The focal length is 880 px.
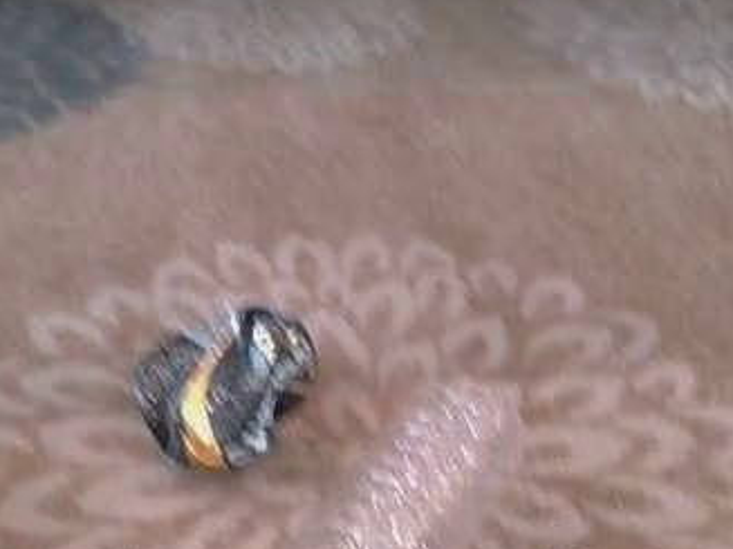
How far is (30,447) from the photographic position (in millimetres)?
430

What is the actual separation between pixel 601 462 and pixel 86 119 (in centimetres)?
50.3

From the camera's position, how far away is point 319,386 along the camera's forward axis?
48.7 cm

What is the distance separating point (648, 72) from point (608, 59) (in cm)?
4.3

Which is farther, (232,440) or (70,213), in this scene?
(70,213)

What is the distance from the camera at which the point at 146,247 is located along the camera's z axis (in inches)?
23.06

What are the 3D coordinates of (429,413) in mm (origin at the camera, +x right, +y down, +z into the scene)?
(33, 76, 475)

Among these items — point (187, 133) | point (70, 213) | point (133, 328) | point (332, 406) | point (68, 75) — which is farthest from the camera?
point (68, 75)

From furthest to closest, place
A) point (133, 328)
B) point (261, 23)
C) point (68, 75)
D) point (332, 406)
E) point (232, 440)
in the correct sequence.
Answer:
point (261, 23)
point (68, 75)
point (133, 328)
point (332, 406)
point (232, 440)

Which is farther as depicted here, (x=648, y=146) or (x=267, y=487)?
(x=648, y=146)

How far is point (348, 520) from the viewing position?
1.331 ft

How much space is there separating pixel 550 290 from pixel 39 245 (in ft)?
1.111

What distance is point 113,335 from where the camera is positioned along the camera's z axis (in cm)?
50.7

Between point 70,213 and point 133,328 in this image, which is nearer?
point 133,328

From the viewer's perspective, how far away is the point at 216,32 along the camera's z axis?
0.906m

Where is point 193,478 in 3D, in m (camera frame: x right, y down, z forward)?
(-0.086, 0.101, 0.423)

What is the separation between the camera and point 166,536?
1.284 feet

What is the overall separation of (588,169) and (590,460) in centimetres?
32.5

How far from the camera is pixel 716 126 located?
0.804 m

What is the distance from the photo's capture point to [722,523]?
43.1 cm

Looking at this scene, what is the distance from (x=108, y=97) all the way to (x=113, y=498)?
0.457m

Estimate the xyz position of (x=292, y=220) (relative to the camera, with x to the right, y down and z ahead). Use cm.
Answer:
(-5.3, -3.7, 62.7)

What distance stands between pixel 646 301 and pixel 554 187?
0.147 metres
